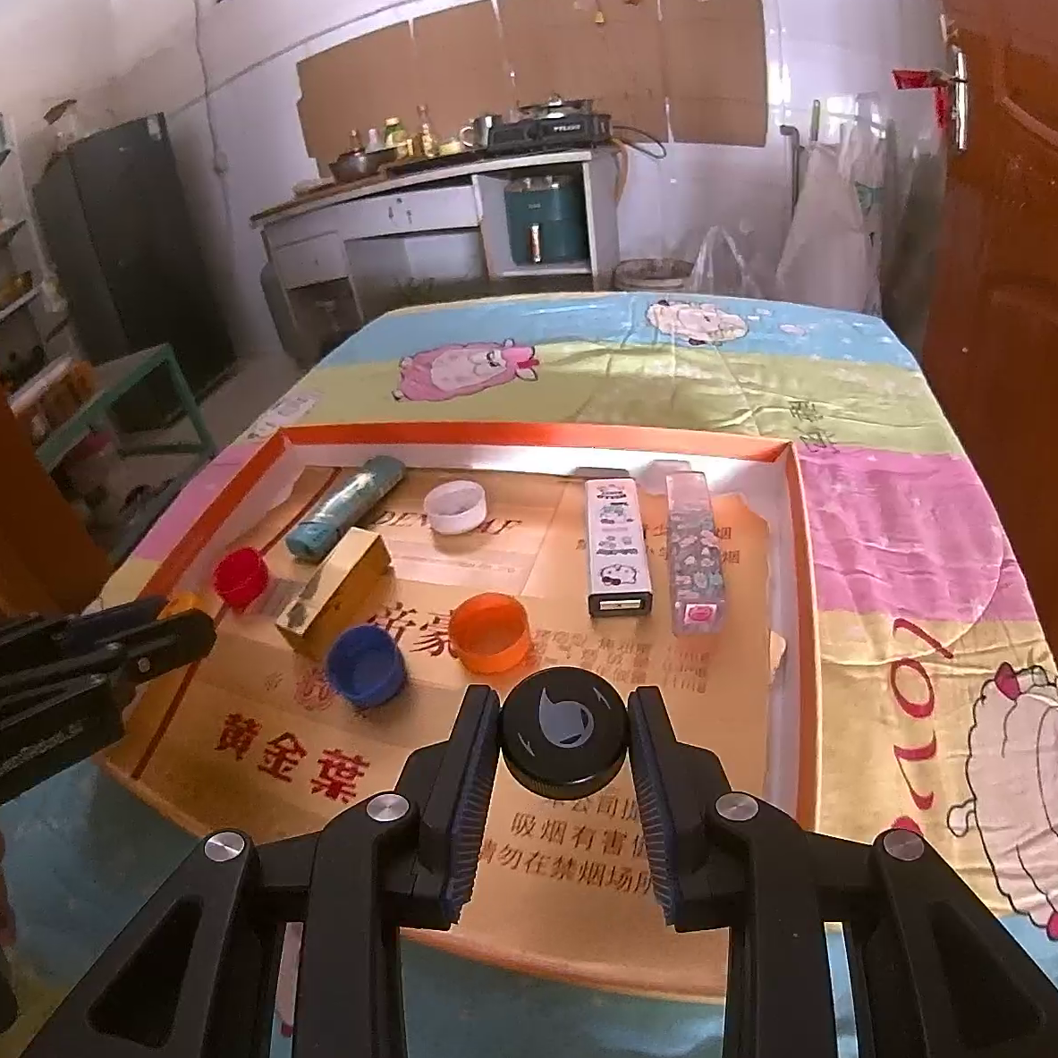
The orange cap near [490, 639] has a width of 3.0 cm.
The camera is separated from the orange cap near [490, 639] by 20.5 cm.
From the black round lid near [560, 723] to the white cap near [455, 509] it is 16.9 cm.
